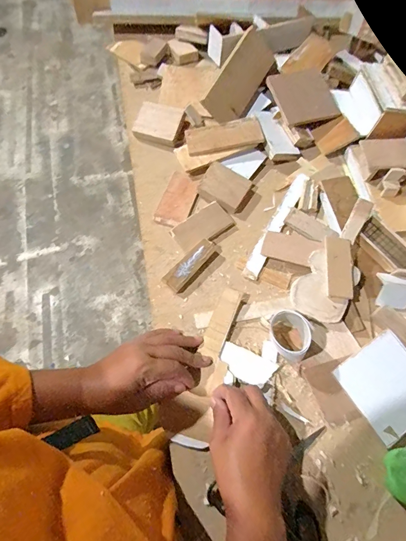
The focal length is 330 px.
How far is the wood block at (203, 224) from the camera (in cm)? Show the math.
Endpoints: (177, 245), (227, 213)
Physical size ~ 9.0 cm
Size in the image = sqrt((227 - 177)**2 + (245 - 213)**2) = 59 px
Depth = focal length * physical size / size in the image = 330 * 9.0 / 59 = 50.3 cm
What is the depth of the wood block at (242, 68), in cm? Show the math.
Endpoints: (262, 34), (212, 118)
Physical size ~ 17.3 cm
Size in the image = sqrt((262 - 212)**2 + (118 - 34)**2) = 98 px
Depth = focal length * physical size / size in the image = 330 * 17.3 / 98 = 58.3 cm
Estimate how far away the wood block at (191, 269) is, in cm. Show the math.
Endpoints: (169, 288), (214, 243)
Physical size ~ 9.2 cm
Size in the image = sqrt((214 - 169)**2 + (288 - 243)**2) = 64 px
Depth = focal length * physical size / size in the image = 330 * 9.2 / 64 = 47.4 cm
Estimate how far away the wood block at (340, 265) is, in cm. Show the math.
Endpoints: (337, 237), (341, 302)
Physical size ~ 8.8 cm
Size in the image = sqrt((341 - 337)**2 + (302 - 237)**2) = 65 px
Depth = focal length * physical size / size in the image = 330 * 8.8 / 65 = 44.7 cm
